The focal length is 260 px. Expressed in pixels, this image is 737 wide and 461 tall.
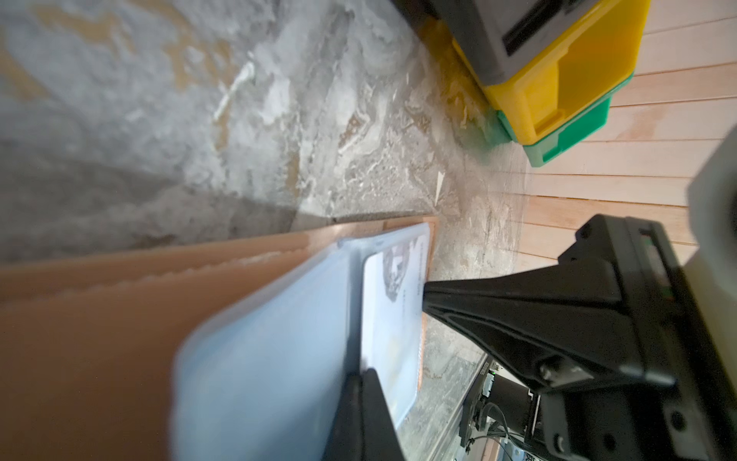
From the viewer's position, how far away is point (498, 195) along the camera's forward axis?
0.296 metres

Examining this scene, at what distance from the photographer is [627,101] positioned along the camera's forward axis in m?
0.522

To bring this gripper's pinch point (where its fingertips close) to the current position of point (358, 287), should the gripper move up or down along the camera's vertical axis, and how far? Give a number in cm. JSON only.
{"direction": "up", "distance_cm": 3.3}

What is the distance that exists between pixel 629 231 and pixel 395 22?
13.2 centimetres

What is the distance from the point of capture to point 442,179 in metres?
0.153

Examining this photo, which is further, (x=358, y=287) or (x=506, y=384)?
(x=506, y=384)

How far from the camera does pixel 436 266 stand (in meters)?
0.172

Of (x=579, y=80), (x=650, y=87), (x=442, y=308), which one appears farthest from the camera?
(x=650, y=87)

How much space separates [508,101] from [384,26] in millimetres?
70

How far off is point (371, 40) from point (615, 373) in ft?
0.457

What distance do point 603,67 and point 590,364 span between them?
0.578 ft

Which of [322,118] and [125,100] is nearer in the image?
[125,100]

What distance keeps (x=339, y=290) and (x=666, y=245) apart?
14.2 centimetres

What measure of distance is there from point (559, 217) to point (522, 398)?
0.418m

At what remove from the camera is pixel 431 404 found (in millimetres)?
219

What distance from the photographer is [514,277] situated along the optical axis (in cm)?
12.0

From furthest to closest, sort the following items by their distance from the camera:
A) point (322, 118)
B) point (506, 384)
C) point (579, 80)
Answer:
point (506, 384), point (579, 80), point (322, 118)

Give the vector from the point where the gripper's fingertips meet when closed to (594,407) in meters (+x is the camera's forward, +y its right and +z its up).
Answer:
(0.015, 0.100, -0.018)

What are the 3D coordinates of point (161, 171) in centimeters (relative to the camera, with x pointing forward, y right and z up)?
(4.7, -3.7, 1.1)

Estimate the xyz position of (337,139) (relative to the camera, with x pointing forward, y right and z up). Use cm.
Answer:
(8.1, -0.7, 2.8)

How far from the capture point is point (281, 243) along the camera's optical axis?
0.070 m

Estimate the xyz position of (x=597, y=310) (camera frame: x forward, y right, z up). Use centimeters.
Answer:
(10.2, 9.3, -2.8)

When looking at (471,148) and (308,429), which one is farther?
(471,148)

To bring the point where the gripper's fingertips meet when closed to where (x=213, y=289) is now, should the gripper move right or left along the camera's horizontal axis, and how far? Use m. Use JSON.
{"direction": "left", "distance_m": 0.033}

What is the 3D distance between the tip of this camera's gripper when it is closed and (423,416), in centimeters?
14.9

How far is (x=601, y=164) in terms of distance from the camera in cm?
55.3

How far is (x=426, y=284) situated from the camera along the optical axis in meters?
0.139
